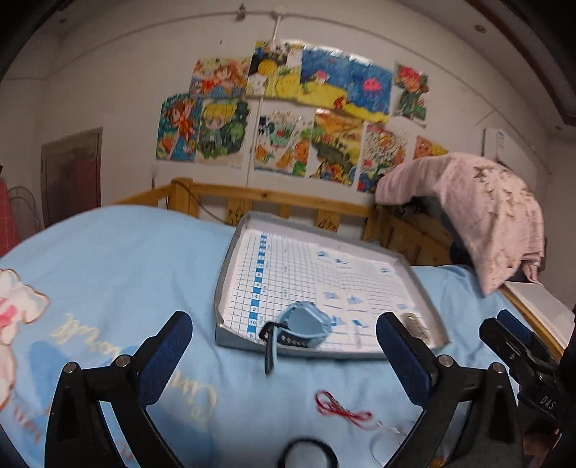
The depth of the spot at pixel (117, 273) is 216 mm.
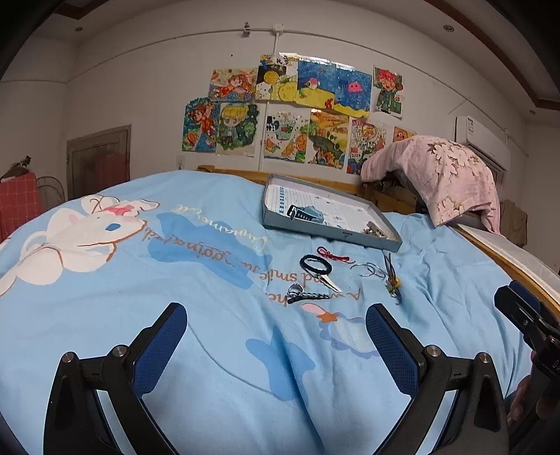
The depth of the spot at pixel (407, 129) is 1160 mm.
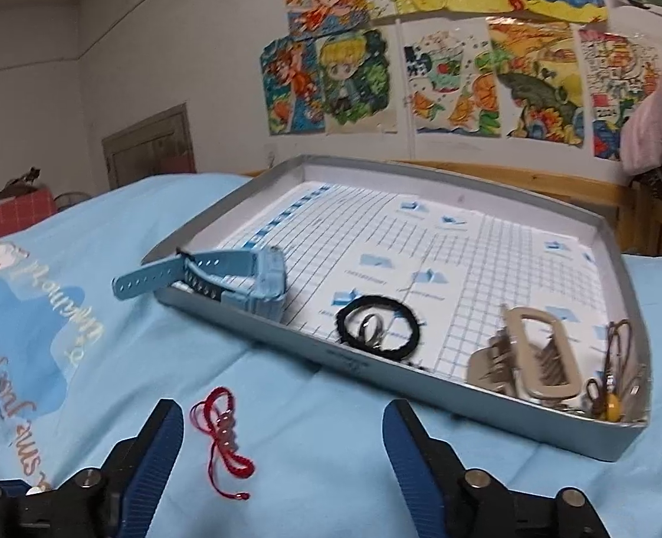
The depth of the spot at pixel (43, 122) is 1718 mm.
